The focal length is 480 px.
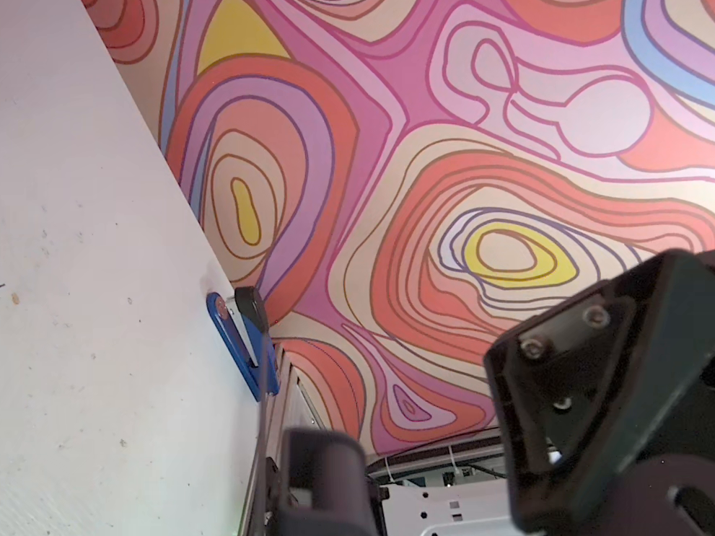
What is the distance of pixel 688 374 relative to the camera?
139 mm

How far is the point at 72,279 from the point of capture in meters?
0.353

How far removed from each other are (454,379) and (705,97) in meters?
0.438

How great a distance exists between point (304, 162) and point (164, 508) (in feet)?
1.386

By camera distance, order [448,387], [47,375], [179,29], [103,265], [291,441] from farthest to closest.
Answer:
[448,387]
[179,29]
[103,265]
[47,375]
[291,441]

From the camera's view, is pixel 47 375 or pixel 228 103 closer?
pixel 47 375

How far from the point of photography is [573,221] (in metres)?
0.684

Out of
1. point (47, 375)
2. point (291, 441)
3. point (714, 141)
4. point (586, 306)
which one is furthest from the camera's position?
point (714, 141)

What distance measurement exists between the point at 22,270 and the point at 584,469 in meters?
0.347

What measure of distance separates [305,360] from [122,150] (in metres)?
0.430

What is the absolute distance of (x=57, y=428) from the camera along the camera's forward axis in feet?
0.968

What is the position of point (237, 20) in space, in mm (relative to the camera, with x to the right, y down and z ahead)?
(-143, -269, 567)

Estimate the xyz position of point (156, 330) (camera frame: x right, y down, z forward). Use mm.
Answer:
(-198, 58, 447)

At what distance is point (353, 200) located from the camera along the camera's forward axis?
0.664 metres

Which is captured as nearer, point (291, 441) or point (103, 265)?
point (291, 441)

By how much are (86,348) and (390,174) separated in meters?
0.427

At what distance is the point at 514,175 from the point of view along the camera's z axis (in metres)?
0.655

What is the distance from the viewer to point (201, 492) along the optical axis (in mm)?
439

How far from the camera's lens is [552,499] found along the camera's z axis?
0.388ft

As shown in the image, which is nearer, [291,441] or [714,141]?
[291,441]

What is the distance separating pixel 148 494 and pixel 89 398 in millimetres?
94

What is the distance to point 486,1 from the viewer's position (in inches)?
22.47

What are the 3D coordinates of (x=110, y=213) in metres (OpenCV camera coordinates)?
(-0.235, -0.050, 0.428)
